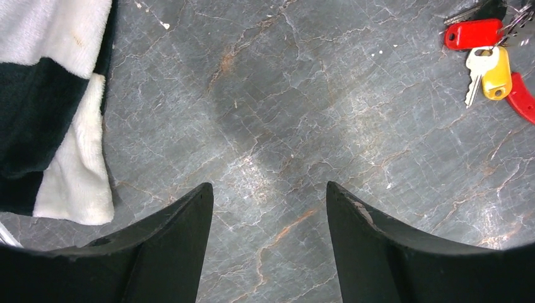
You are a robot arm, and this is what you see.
Quick question, how long is the red-headed key at (469, 35)? Tell me briefly. Around 49 mm, longest side.
Does the red-headed key at (469, 35) have a width larger than 10 mm? True or false? true
Say the depth of the red-headed key at (469, 35). Answer in a sentence. That's 231 mm.
